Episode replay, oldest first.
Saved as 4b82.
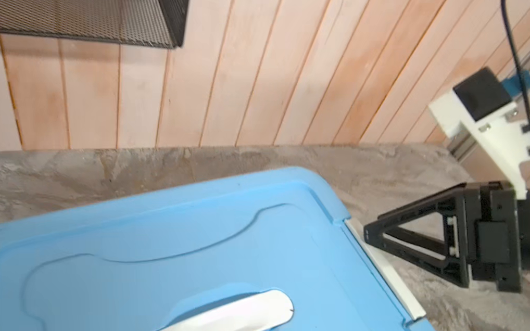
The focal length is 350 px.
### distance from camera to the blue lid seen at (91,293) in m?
~0.217 metres

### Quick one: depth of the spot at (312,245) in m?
~0.315 metres

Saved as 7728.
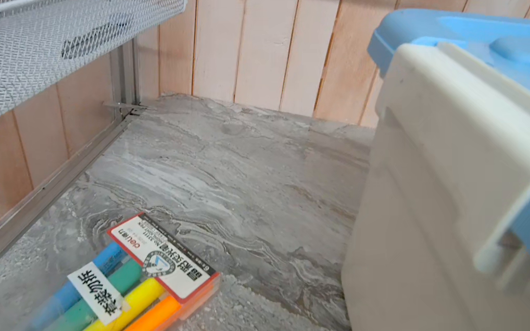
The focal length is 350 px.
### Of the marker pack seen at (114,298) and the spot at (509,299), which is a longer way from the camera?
The marker pack seen at (114,298)

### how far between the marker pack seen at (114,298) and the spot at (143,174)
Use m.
~0.167 metres

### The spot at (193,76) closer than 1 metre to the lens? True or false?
True

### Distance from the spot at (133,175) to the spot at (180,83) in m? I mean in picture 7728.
~0.226 metres

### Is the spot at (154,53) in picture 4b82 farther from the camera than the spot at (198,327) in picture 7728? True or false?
True

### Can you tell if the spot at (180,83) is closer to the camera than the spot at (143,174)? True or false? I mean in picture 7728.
False

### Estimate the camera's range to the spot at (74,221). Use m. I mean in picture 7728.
~0.288 metres

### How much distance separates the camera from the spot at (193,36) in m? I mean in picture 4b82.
~0.479 metres

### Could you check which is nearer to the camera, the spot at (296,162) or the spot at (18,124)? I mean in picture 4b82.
The spot at (18,124)

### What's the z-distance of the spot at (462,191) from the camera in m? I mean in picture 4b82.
~0.274 metres

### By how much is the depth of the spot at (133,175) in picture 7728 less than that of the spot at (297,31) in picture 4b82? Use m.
0.186 metres

